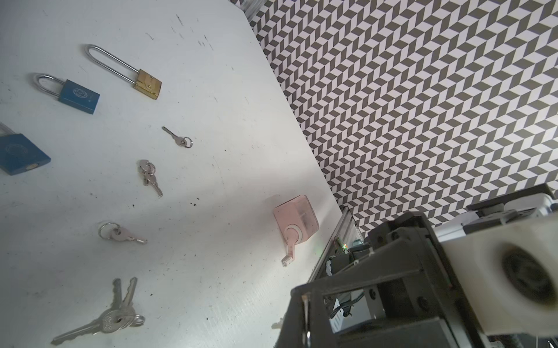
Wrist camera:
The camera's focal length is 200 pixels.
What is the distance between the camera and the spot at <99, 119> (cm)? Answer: 20.6 cm
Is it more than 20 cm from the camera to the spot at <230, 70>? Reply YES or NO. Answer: YES
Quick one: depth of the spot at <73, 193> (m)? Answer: 0.172 m
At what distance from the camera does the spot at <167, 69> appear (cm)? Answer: 29.8 cm
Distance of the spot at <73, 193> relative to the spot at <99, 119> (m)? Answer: 0.082 m
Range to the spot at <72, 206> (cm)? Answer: 16.9 cm
